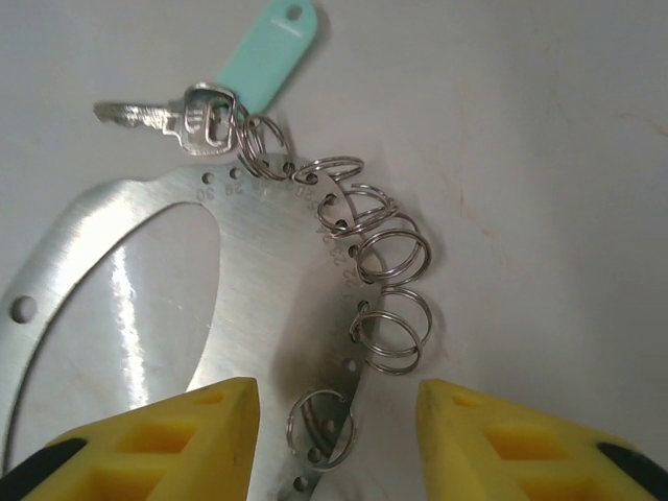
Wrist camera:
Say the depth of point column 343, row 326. 13.3 centimeters
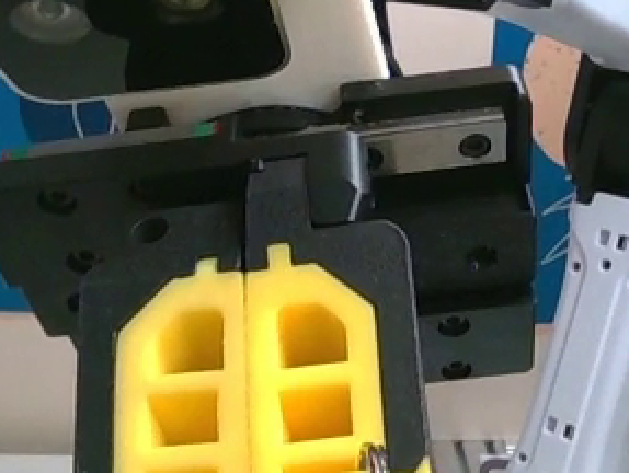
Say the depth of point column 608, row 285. 44.8 centimeters
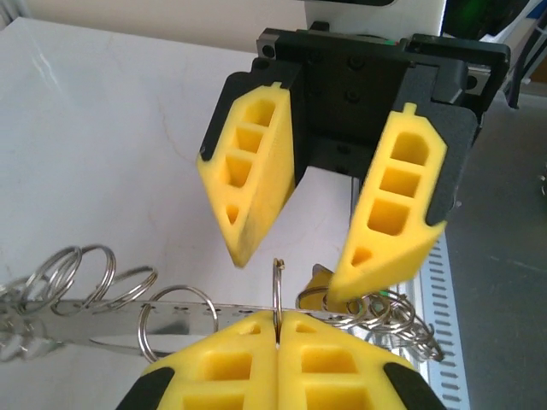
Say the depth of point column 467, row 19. 19.9 centimeters
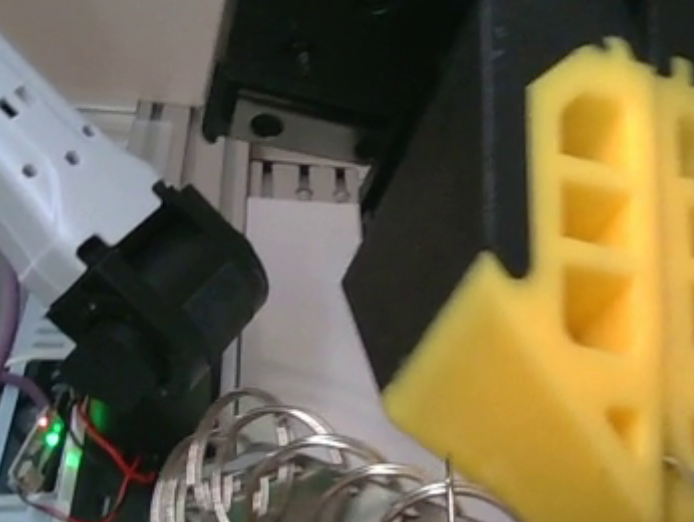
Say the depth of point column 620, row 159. 9.9 centimeters
